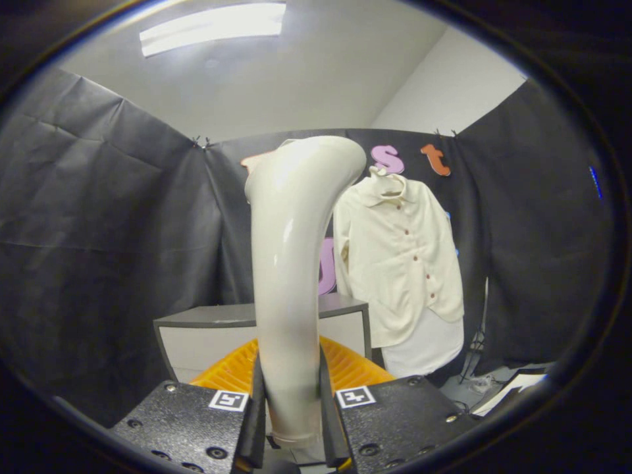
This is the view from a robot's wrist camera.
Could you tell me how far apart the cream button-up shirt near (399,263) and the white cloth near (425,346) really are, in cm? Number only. 32.7
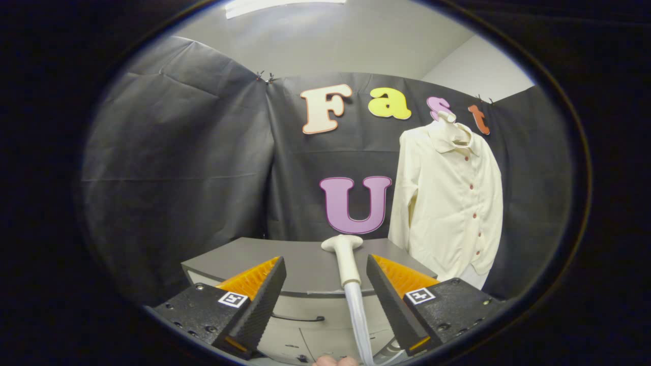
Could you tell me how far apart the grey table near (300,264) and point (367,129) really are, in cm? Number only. 71.0
